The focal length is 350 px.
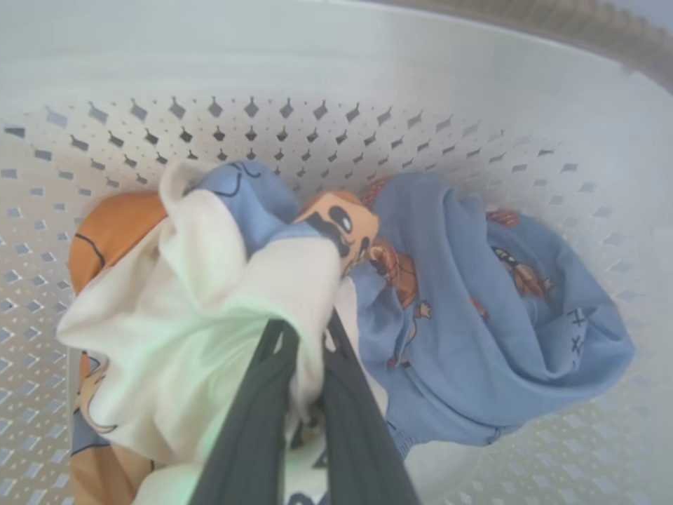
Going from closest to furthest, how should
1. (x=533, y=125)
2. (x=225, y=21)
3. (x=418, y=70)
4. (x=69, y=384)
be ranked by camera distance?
(x=225, y=21) < (x=418, y=70) < (x=533, y=125) < (x=69, y=384)

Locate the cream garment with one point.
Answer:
(202, 301)

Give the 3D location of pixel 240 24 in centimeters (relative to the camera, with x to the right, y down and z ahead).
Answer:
(-2.2, -5.3, 7.6)

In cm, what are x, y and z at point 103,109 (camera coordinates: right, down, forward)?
(-6.4, -4.0, 8.9)

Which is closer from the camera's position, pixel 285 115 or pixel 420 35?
pixel 420 35

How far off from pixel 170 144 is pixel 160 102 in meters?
0.020

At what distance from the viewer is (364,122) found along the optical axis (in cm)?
12.0

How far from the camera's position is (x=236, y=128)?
0.112m

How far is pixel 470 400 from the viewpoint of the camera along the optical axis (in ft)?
0.388

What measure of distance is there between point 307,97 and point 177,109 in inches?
1.54

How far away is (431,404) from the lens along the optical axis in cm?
12.3

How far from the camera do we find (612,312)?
12.1 centimetres

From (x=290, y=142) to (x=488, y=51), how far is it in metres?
0.068

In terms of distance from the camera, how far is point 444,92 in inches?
4.35

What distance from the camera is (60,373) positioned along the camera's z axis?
0.483 feet

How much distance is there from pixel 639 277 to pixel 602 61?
83mm

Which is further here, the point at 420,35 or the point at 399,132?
the point at 399,132

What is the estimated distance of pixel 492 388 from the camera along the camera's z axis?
0.115 meters
